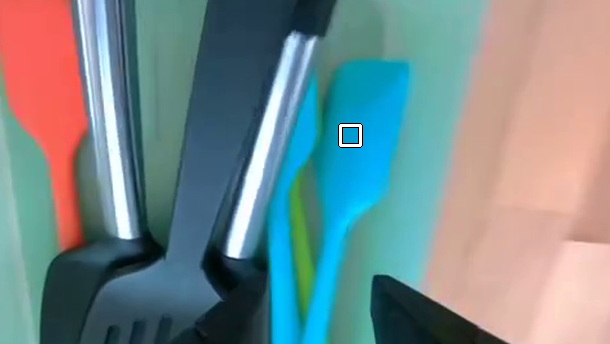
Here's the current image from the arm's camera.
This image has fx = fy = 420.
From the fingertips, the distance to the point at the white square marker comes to 0.08 meters.
